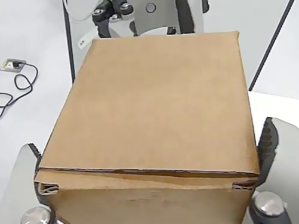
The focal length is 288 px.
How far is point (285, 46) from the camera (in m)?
2.207
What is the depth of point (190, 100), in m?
0.118
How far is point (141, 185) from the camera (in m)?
0.098
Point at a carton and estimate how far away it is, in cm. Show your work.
Pixel: (152, 117)
Endpoints: (48, 140), (255, 140)
Apparent size = 255 - 48 = 207 px
True size ≈ 7.8 cm
Distance from the camera = focal length · true size / apparent size = 288 · 7.8 / 207 = 10.9 cm
